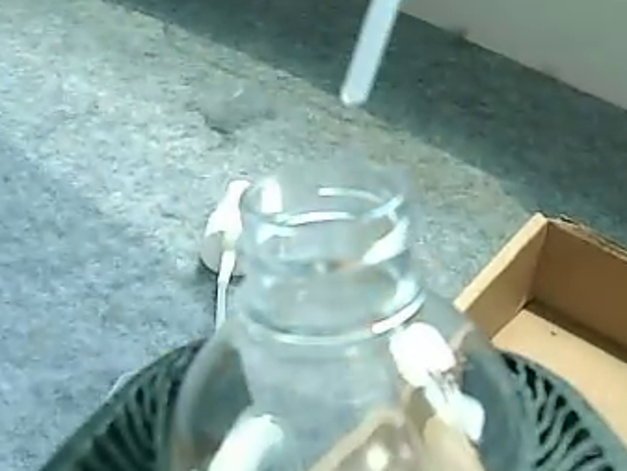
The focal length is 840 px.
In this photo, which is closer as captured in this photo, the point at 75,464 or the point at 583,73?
the point at 75,464

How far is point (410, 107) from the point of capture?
43.7 centimetres

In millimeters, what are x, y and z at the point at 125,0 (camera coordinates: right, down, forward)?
(-108, -135, 490)

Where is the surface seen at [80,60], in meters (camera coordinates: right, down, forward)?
(-0.118, -0.089, 0.437)

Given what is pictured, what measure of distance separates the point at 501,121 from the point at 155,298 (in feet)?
0.70

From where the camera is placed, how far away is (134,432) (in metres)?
0.10

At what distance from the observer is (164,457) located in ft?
0.32

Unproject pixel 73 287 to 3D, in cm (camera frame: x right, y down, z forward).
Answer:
(-8.8, 1.9, 31.9)

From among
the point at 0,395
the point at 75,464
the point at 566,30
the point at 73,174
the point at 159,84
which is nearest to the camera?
the point at 75,464

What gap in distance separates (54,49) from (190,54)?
0.222 feet

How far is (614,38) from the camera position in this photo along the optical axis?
446 millimetres

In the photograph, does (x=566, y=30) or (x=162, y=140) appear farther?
(x=566, y=30)

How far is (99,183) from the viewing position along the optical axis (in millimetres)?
365

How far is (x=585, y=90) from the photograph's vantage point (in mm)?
471

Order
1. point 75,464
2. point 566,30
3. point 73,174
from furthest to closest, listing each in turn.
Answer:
point 566,30, point 73,174, point 75,464

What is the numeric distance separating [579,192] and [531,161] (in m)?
0.03

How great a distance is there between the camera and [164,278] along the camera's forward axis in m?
0.33

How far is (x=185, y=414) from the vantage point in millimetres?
104

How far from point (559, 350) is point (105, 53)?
0.913 ft

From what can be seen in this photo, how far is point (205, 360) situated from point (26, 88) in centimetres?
33.9

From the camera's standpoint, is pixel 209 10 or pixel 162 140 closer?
pixel 162 140

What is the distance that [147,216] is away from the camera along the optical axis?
35.2cm

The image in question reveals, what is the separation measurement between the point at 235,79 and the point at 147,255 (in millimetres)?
140
